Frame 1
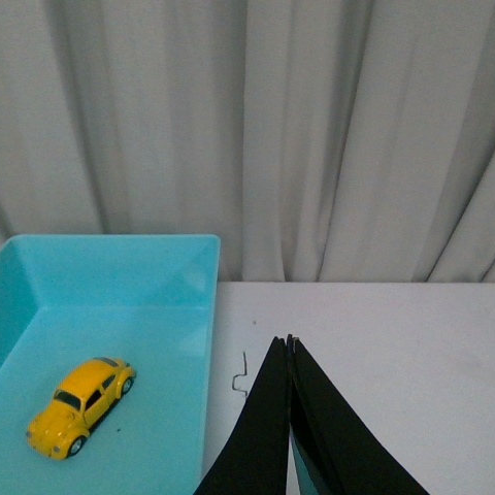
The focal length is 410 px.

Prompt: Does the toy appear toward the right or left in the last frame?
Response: Left.

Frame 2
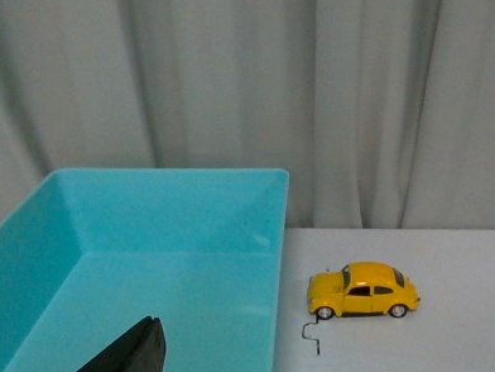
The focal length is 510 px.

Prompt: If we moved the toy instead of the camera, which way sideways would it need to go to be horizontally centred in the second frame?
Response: Left.

